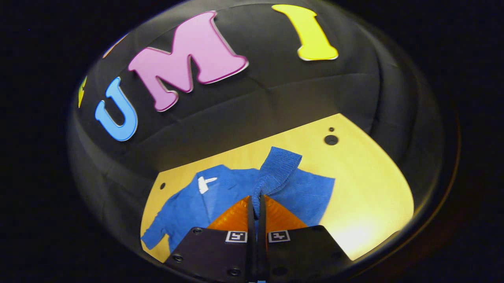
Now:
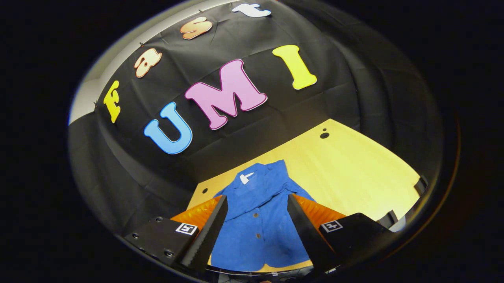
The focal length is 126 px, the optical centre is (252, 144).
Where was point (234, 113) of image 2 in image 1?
[188, 87]
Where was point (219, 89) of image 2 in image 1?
[169, 51]
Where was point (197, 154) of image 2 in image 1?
[147, 142]
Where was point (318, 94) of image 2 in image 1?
[335, 76]
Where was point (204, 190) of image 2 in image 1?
[162, 185]
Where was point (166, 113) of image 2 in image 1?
[110, 91]
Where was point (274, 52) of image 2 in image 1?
[275, 7]
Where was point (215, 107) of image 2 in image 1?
[160, 79]
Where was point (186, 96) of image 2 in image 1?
[129, 67]
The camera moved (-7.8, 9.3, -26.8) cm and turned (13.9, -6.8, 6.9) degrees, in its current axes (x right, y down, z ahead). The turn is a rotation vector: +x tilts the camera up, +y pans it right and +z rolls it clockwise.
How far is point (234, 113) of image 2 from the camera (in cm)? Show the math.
In image 1: (188, 87)
Lens distortion: too large to triangulate
Depth by eye ≈ 64.3 cm
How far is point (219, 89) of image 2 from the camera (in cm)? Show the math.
In image 1: (169, 51)
Lens distortion: too large to triangulate
Depth by eye ≈ 57.2 cm
